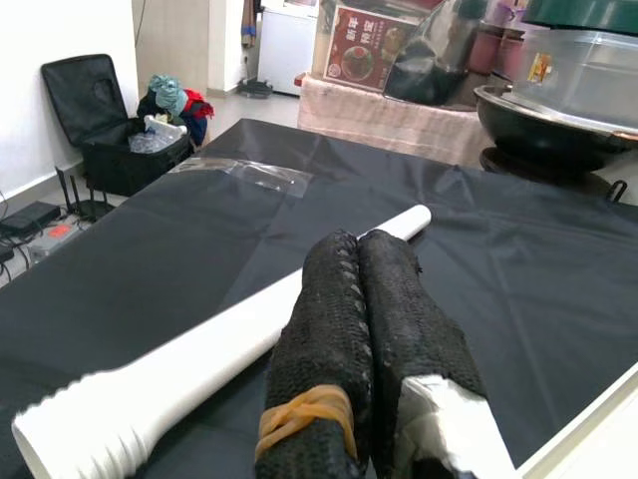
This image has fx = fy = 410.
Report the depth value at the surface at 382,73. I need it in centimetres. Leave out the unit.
112
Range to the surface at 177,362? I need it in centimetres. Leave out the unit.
22
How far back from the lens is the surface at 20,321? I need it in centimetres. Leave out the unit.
27
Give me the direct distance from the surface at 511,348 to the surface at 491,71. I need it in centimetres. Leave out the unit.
105
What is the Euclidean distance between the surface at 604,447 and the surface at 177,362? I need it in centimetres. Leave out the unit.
23
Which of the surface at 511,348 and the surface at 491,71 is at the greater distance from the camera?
surface at 491,71
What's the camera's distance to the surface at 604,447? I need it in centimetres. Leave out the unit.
22
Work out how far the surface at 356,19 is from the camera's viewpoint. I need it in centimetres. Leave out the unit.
108
